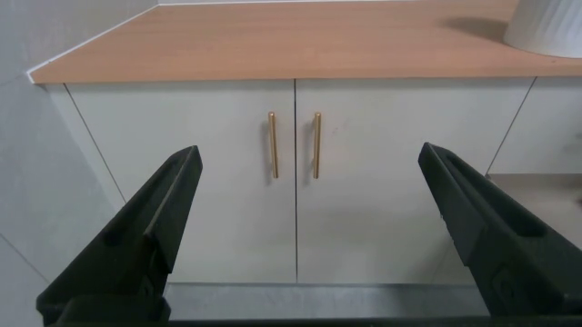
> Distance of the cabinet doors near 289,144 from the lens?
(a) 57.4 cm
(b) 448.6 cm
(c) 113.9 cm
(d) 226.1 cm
a
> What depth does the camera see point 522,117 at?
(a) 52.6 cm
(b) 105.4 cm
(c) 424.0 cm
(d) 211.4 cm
a
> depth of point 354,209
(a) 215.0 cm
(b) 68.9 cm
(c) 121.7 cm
b
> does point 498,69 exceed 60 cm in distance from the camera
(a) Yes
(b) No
b
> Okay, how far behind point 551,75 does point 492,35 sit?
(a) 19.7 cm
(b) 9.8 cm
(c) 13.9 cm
c
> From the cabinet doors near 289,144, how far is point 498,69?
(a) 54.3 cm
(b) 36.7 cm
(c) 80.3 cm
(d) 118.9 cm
b
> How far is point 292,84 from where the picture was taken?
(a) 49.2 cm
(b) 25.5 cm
a
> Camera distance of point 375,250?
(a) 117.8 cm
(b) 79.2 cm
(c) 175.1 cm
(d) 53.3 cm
b
